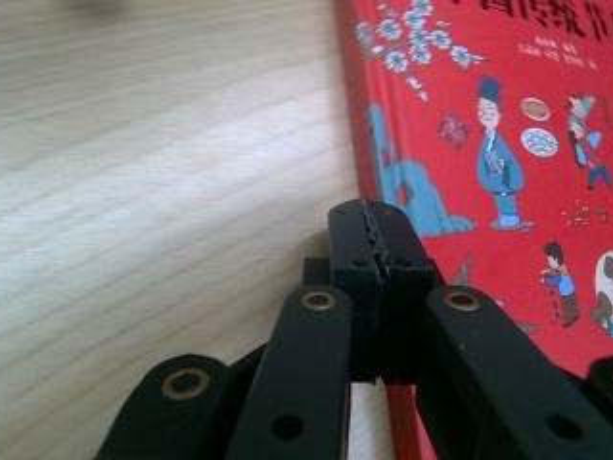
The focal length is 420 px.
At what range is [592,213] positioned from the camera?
0.138 metres

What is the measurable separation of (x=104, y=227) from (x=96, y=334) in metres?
0.023

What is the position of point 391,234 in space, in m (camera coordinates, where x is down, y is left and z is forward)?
(0.001, -0.017, 0.084)

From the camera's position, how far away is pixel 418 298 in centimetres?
7.4

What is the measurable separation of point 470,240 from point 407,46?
55 millimetres

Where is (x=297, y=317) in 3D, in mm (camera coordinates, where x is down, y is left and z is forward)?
(14, 1, 68)

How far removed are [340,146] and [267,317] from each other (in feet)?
0.169

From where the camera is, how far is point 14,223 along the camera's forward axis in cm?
8.5

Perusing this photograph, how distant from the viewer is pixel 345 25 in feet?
0.408

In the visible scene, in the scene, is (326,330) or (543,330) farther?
(543,330)

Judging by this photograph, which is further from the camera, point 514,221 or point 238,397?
point 514,221

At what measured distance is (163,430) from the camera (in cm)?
5.0

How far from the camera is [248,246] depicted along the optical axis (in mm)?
102

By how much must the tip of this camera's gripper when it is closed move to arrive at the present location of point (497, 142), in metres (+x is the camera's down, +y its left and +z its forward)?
(-0.033, -0.041, 0.004)

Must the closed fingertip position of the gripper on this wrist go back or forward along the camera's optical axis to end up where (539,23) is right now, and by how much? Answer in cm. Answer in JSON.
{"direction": "forward", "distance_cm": 3.6}

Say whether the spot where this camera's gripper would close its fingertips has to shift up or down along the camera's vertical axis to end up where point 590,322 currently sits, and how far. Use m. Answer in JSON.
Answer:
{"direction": "down", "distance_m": 0.019}

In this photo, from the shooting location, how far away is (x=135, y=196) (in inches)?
3.73

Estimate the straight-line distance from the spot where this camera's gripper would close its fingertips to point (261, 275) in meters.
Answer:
0.027

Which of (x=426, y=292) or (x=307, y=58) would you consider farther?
(x=307, y=58)

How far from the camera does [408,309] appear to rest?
0.075 meters

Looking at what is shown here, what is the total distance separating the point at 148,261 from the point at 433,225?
0.067 metres

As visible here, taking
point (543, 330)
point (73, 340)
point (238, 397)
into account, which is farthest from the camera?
point (543, 330)

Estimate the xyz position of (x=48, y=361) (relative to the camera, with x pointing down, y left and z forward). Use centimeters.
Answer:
(2.6, 5.0, 8.3)

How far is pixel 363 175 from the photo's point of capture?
0.372 feet

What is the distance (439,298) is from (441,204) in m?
0.038

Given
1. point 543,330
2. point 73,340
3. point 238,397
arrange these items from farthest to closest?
point 543,330
point 73,340
point 238,397
